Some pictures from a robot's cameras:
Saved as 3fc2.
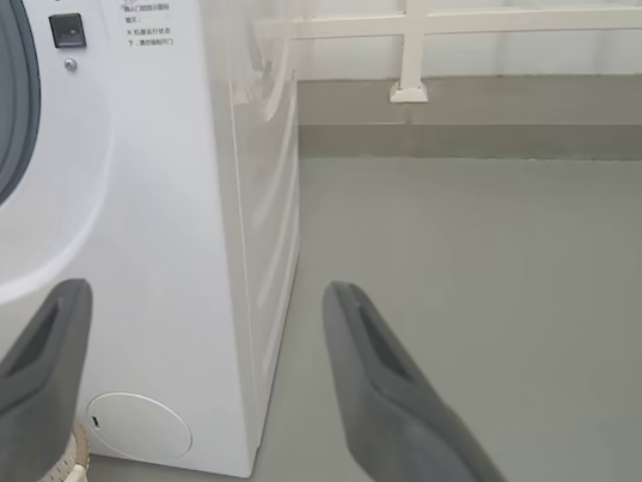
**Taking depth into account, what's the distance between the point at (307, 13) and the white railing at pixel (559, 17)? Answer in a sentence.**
distance from the point at (307, 13) to the white railing at pixel (559, 17) is roughly 484 mm

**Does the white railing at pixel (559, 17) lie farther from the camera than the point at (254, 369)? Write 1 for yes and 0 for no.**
1

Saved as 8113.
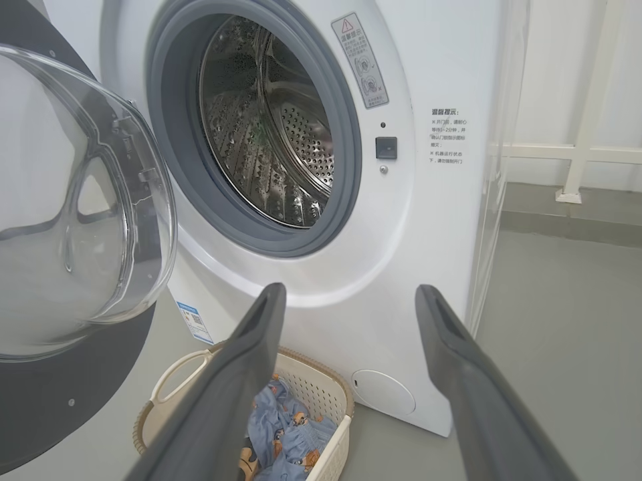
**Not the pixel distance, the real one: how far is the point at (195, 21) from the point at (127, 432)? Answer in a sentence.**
The real-world distance between the point at (195, 21) and the point at (127, 432) is approximately 697 mm.

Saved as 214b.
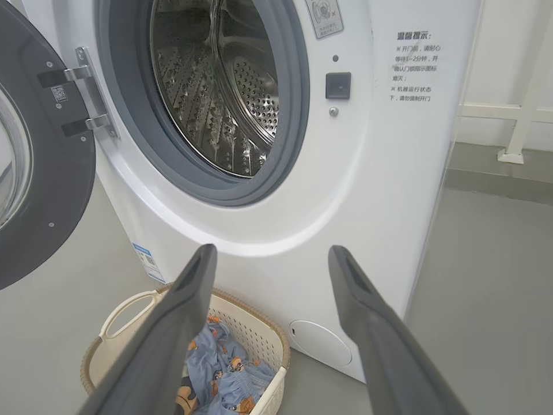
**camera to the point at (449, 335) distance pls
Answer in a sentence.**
From the look of it, the point at (449, 335) is 541 mm from the camera.

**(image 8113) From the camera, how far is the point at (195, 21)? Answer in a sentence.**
The estimated depth of the point at (195, 21) from the camera is 411 mm.

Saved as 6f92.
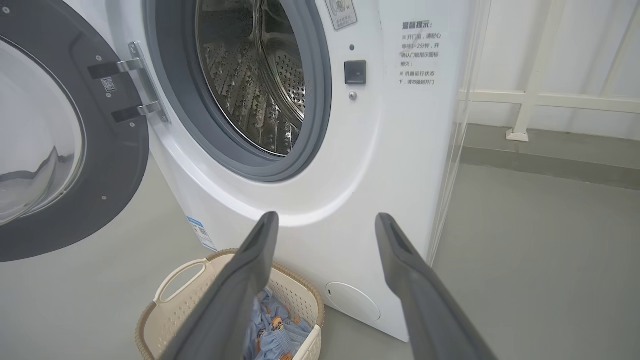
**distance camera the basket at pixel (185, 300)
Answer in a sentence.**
Seen from the camera, the basket at pixel (185, 300) lies at a depth of 493 mm.

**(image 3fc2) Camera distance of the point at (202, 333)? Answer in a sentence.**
Looking through the camera, the point at (202, 333) is about 490 mm away.

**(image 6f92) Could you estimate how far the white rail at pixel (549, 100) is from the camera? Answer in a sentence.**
The distance from the camera to the white rail at pixel (549, 100) comes out to 865 mm.

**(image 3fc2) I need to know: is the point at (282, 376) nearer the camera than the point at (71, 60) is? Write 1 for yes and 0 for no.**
0

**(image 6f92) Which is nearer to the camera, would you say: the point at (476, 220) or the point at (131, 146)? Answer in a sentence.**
Between the point at (131, 146) and the point at (476, 220), the nearer to the camera turns out to be the point at (131, 146).

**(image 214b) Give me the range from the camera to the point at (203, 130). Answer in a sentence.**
Relative to the camera, the point at (203, 130) sits at a depth of 685 mm.

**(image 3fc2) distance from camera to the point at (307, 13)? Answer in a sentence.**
The point at (307, 13) has a depth from the camera of 1269 mm.

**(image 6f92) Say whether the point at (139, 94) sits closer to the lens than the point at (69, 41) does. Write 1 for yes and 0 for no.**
0

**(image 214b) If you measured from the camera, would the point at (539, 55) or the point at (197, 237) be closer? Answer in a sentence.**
In the depth comparison of the point at (539, 55) and the point at (197, 237), the closer one is the point at (197, 237).

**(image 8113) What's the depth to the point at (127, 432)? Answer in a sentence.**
Seen from the camera, the point at (127, 432) lies at a depth of 620 mm.

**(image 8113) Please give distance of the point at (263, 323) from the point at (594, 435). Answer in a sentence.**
The segment joining the point at (263, 323) and the point at (594, 435) has a length of 665 mm.

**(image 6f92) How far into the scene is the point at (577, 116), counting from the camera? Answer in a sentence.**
The range from the camera to the point at (577, 116) is 921 mm.

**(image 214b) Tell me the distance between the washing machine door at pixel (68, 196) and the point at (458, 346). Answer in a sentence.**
Taking depth into account, the washing machine door at pixel (68, 196) and the point at (458, 346) are 758 mm apart.

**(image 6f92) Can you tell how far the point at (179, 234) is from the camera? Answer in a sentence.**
Relative to the camera, the point at (179, 234) sits at a depth of 830 mm.

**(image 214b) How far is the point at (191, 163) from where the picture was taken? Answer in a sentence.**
From the lens, the point at (191, 163) is about 502 mm away.

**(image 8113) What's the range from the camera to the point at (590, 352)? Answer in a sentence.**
The photo places the point at (590, 352) at a depth of 613 mm.

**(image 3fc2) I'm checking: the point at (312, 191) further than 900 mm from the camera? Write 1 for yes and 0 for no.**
1

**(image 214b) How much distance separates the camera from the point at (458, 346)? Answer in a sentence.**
The photo places the point at (458, 346) at a depth of 519 mm.

